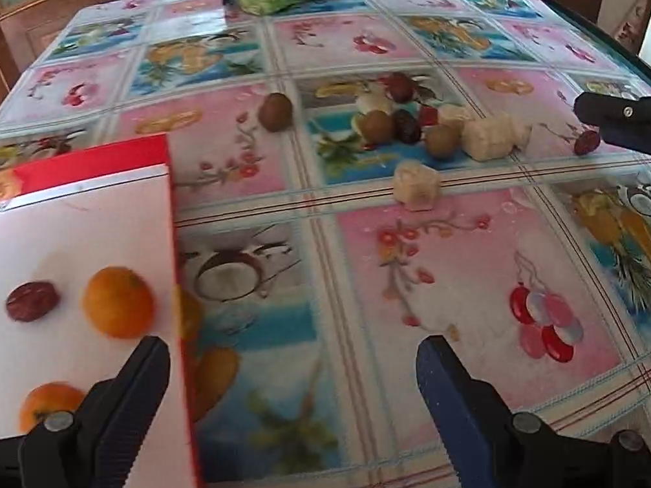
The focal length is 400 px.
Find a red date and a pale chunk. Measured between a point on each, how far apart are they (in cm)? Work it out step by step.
Red date: pixel (32, 302), depth ≈ 16.0 cm
Pale chunk: pixel (416, 186), depth ≈ 19.7 cm
Difference across the image ≈ 19.7 cm
Depth difference = 19.7 − 16.0 = 3.7 cm
Distance = √(difference across the image² + depth difference²) = √(19.7² + 3.7²) = 20.0 cm
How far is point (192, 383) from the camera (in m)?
0.154
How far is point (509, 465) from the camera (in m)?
0.061
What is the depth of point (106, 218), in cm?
20.9
